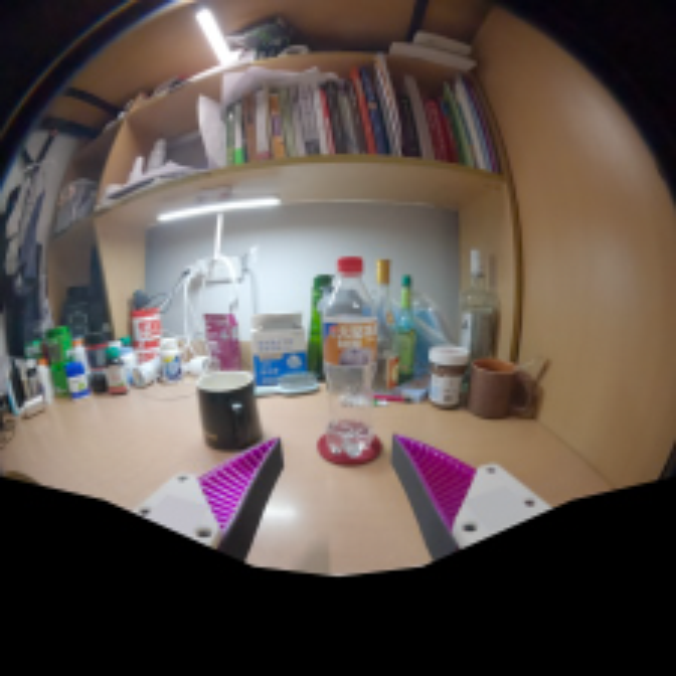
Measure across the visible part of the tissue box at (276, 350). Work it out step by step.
Actual size ≈ 12.7 cm
Opposite edges: (251, 350), (306, 350)
Size in the image = 306 - 251 = 55 px
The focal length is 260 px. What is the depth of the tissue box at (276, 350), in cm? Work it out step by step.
Distance from the camera = focal length · actual size / size in the image = 260 · 12.7 / 55 = 60.0 cm
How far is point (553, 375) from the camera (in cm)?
34.1
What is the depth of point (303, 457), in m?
0.339
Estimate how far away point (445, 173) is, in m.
0.419
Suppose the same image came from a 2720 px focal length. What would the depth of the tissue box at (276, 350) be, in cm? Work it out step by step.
Distance from the camera = focal length · actual size / size in the image = 2720 · 12.7 / 55 = 628.1 cm
